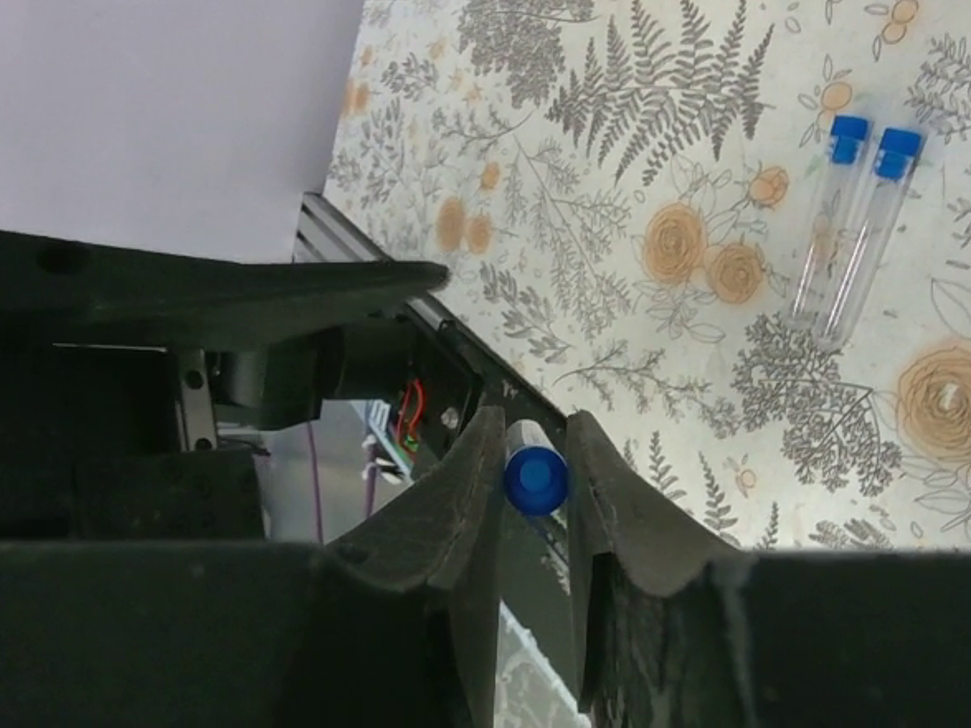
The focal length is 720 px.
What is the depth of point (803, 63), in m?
0.296
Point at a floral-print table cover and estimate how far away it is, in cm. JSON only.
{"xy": [595, 101], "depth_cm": 39.7}
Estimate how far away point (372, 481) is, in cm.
59.2
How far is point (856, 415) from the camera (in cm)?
27.2
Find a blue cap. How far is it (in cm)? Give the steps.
Pixel: (537, 472)
Endpoints: (535, 446), (535, 515)
Span in pixels = 515 - 446 = 69 px
Actual span ≈ 1.2 cm
Distance = focal length · actual span / span in pixels = 720 · 1.2 / 69 = 12.5 cm
